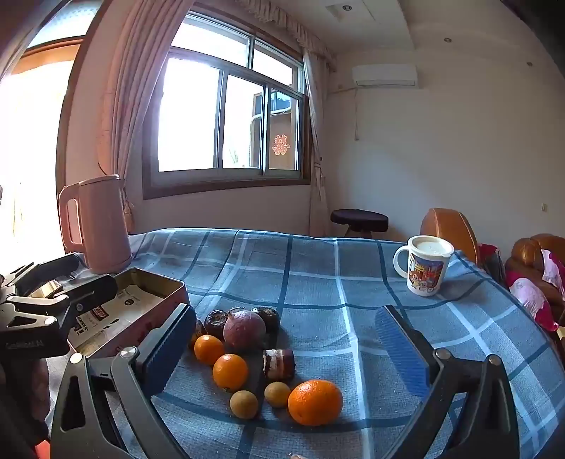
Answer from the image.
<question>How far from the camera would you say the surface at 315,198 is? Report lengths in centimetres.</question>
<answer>Roughly 246.6 centimetres.</answer>
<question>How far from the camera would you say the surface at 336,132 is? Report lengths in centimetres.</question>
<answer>Roughly 236.6 centimetres.</answer>
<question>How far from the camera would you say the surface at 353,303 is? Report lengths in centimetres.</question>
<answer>Roughly 33.5 centimetres.</answer>
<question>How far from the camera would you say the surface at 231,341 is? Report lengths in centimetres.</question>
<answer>Roughly 21.8 centimetres.</answer>
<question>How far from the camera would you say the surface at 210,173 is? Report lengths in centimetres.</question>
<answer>Roughly 145.5 centimetres.</answer>
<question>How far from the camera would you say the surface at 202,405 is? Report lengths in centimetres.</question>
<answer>Roughly 15.3 centimetres.</answer>
